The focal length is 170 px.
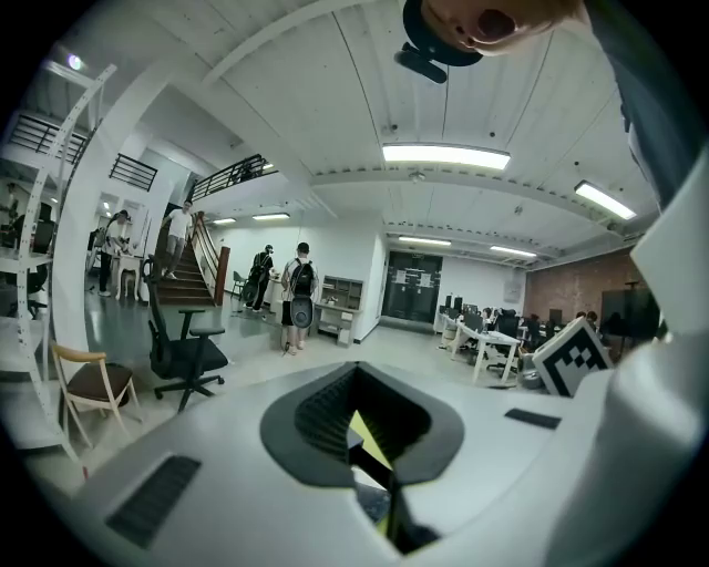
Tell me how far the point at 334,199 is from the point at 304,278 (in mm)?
1709

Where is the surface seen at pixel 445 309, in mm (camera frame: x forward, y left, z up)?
(4348, -2585, -761)

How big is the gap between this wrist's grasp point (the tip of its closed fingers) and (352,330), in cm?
313.3

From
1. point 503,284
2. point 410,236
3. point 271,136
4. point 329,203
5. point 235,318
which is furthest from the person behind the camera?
point 503,284

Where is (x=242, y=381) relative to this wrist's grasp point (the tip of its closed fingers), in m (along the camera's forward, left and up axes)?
(1.219, 1.125, -0.931)

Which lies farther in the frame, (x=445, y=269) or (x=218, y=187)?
(x=445, y=269)

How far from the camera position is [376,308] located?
4.272 meters

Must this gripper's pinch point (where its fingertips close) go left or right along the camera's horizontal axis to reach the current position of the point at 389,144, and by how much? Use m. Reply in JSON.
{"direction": "right", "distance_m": 0.290}

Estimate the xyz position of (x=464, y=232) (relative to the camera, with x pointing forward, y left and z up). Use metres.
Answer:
(3.335, -2.525, 1.167)

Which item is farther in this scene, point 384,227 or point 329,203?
point 384,227

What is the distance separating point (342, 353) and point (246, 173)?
4309mm

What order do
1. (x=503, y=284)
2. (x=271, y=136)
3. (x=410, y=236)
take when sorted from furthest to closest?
1. (x=503, y=284)
2. (x=410, y=236)
3. (x=271, y=136)

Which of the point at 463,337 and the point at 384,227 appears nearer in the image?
the point at 463,337

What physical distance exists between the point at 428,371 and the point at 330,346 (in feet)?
5.393

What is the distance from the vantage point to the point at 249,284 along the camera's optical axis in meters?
3.026

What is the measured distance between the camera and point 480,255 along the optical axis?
4311mm

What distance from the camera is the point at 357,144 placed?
1.591m

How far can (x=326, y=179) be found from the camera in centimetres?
221.0

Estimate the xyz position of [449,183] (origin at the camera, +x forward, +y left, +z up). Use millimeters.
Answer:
(1705, -1159, 1222)

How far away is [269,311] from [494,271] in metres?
6.350

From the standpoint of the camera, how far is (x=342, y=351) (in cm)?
263.7

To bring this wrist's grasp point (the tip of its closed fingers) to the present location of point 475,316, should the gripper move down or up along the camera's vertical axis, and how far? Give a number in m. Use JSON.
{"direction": "down", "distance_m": 0.440}

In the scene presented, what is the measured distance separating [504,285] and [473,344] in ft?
8.805

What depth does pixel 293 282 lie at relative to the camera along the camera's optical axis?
2284mm

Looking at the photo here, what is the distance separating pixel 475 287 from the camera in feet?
14.698

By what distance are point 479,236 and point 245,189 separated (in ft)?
16.950

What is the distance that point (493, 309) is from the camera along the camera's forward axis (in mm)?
2936
